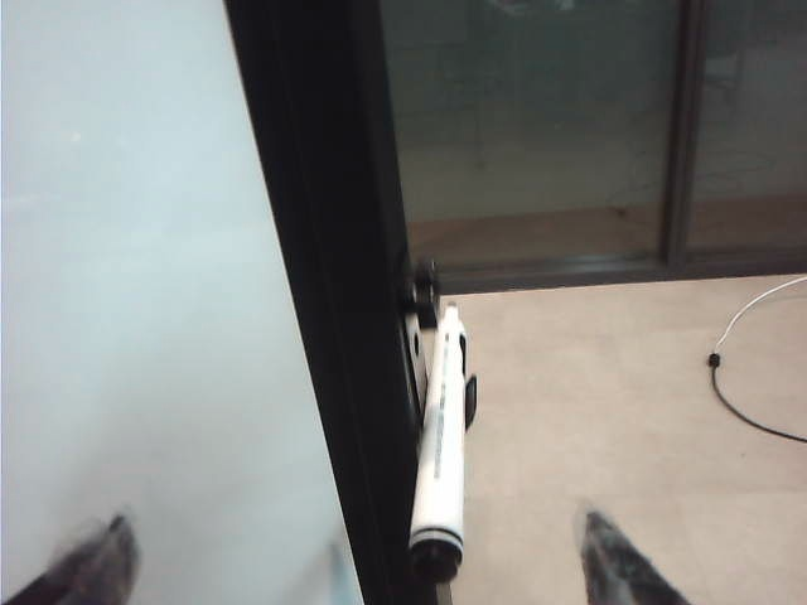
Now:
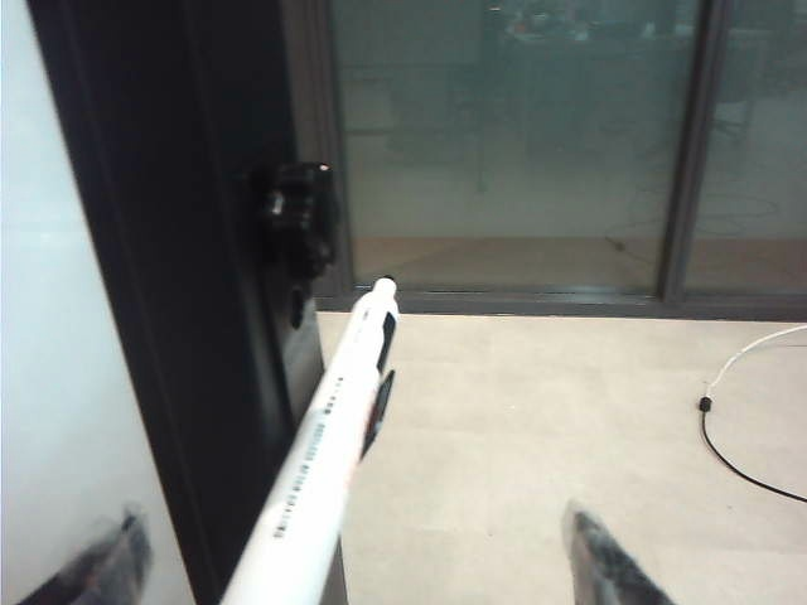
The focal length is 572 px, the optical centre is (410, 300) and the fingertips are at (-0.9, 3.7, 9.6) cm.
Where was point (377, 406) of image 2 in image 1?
[467, 401]
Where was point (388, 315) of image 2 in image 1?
[461, 335]
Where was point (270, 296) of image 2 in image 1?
[409, 341]
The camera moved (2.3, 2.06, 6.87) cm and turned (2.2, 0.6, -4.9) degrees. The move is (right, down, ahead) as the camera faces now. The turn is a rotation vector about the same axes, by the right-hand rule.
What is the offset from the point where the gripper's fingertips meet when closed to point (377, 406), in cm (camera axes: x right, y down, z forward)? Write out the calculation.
Same point in image 1: (467, 401)
Lens distortion: small
Without the rotation = (467, 401) rotated by (-2.2, -0.6, 4.9) degrees = (452, 428)
Disparity in x = 452 - 377 = 75 px
Pixels from centre = 452 - 410 = 42 px
Depth = (focal length × move right - pixels from centre × move ahead) / disparity = (572 × 2.3 - 42 × 6.87) / 75 = (1315.6 - 288.54) / 75 = 1027.06 / 75 = 13.7 cm
Right of the camera = (x - centre x) × depth / focal length = (377 - 410) × 13.7 / 572 = -0.8 cm
Down from the camera = (y - centre y) × depth / focal length = (406 - 300) × 13.7 / 572 = 2.5 cm
From the fingertips = (right, down, depth) - fingertips = (-0.8, 2.5, 13.7) - (-0.9, 3.7, 9.6) = (0.1, -1.2, 4.1) cm
Between the fingers? no
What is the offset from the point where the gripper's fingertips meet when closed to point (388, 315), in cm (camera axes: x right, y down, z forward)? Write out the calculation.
Same point in image 1: (461, 335)
Lens distortion: small
Without the rotation = (461, 335) rotated by (-2.2, -0.6, 4.9) degrees = (451, 361)
Disparity in x = 451 - 388 = 63 px
Pixels from centre = 451 - 410 = 41 px
Depth = (focal length × move right - pixels from centre × move ahead) / disparity = (572 × 2.3 - 41 × 6.87) / 63 = (1315.6 - 281.67) / 63 = 1033.93 / 63 = 16.4 cm
Right of the camera = (x - centre x) × depth / focal length = (388 - 410) × 16.4 / 572 = -0.6 cm
Down from the camera = (y - centre y) × depth / focal length = (315 - 300) × 16.4 / 572 = 0.4 cm
From the fingertips = (right, down, depth) - fingertips = (-0.6, 0.4, 16.4) - (-0.9, 3.7, 9.6) = (0.3, -3.3, 6.8) cm
Between the fingers? no
